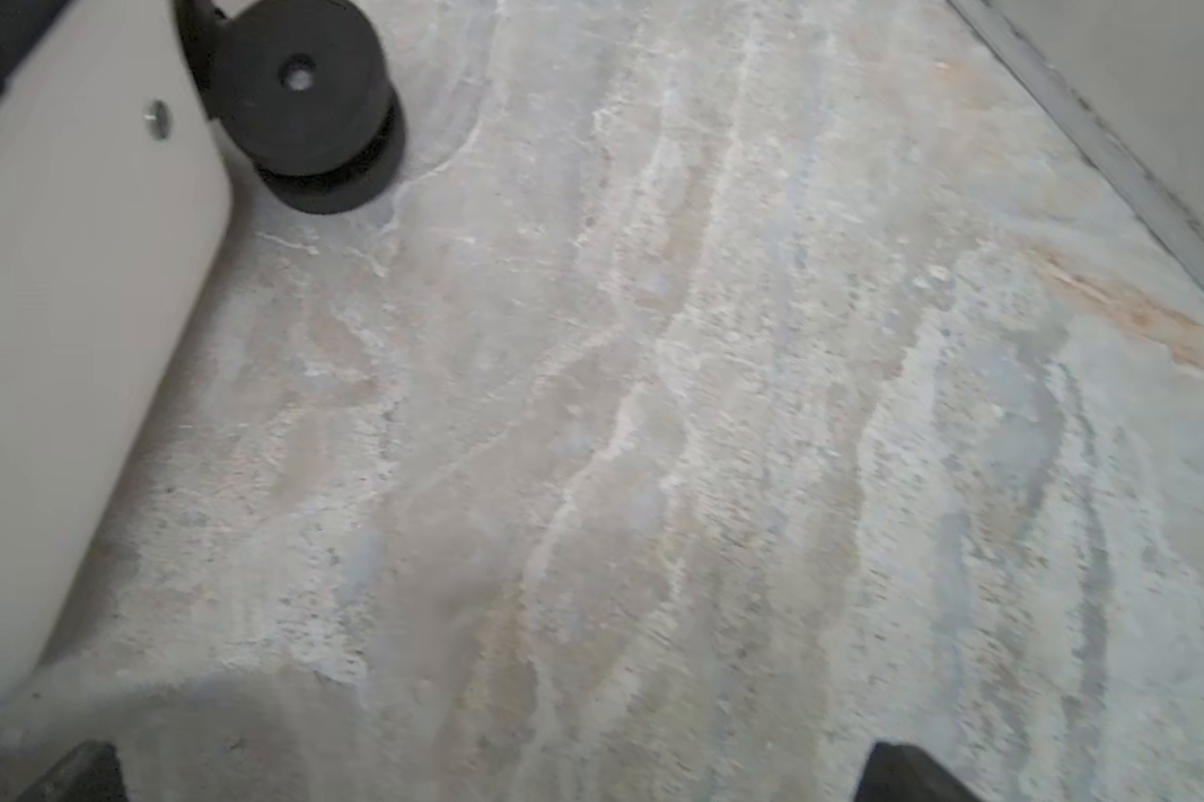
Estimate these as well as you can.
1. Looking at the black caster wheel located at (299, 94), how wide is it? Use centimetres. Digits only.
5.3
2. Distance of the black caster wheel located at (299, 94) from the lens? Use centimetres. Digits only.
23.7
